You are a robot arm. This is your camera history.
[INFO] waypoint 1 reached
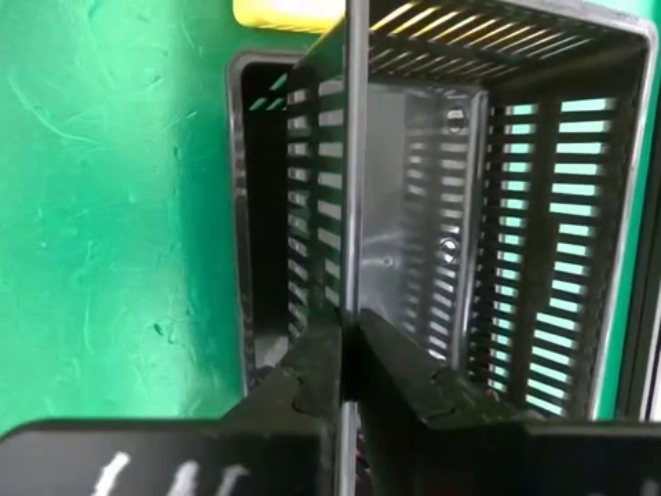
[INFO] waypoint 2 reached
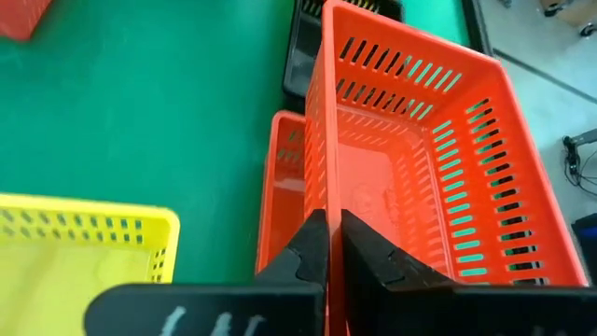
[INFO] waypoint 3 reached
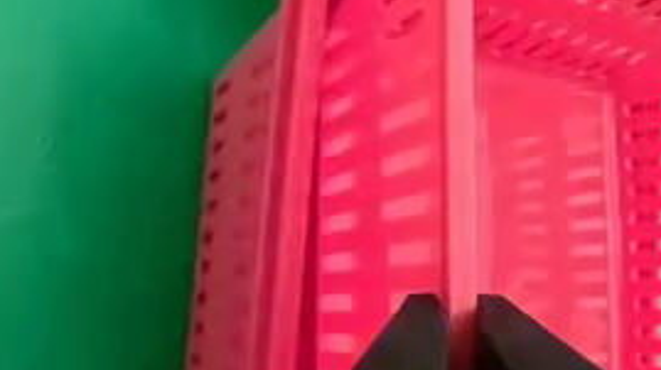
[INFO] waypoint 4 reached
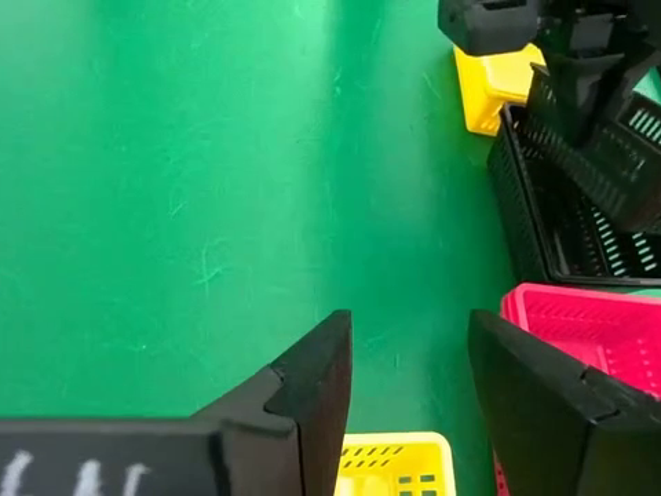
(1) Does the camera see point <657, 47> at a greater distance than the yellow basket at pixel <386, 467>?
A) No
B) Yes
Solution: A)
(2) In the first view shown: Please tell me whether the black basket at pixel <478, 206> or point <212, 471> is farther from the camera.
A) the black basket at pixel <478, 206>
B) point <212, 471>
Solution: A)
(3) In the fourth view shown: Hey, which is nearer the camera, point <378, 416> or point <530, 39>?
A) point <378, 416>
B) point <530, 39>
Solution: B)
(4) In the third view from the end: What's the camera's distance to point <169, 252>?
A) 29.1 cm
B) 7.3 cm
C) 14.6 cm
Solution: C)
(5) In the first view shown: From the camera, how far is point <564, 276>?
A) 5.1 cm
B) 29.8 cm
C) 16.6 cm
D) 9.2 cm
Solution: C)
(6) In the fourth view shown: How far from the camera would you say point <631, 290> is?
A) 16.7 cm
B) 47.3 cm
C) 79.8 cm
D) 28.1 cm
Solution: D)
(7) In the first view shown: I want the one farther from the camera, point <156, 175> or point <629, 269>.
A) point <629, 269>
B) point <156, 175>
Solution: A)
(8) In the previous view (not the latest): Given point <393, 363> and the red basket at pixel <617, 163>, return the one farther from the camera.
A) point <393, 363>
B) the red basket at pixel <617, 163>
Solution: B)
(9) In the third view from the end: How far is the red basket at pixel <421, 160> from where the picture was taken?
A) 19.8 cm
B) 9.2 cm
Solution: A)
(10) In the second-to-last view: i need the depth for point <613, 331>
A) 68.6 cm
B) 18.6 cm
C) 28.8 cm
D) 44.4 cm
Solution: B)
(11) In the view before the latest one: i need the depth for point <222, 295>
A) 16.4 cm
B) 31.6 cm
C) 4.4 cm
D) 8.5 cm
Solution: A)
